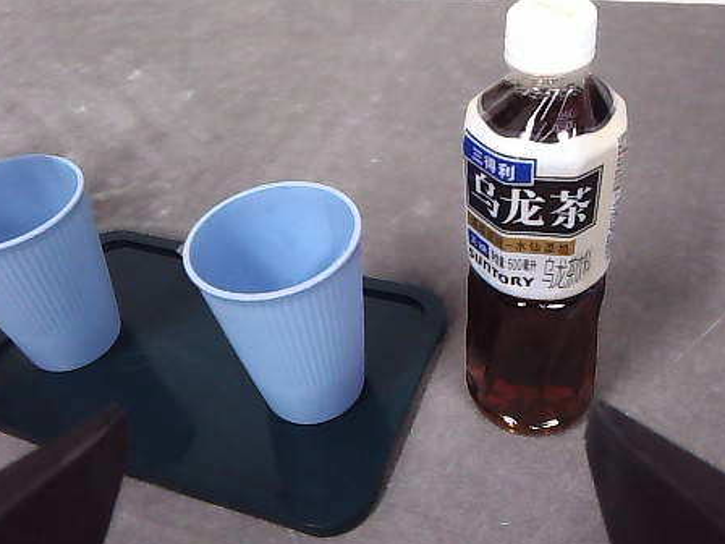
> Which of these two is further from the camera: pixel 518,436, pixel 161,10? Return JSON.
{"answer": "pixel 161,10"}
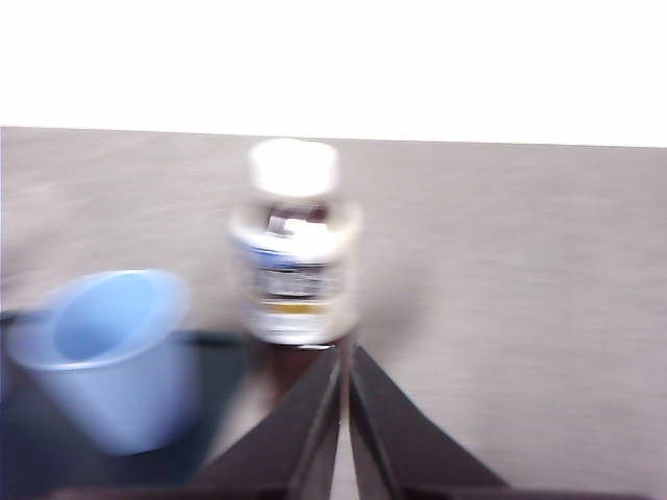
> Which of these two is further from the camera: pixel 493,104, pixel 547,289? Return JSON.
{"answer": "pixel 493,104"}
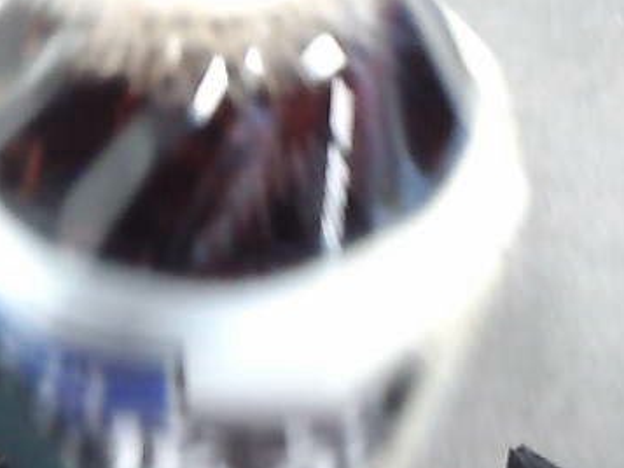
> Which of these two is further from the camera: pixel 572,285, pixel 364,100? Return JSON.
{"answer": "pixel 572,285"}
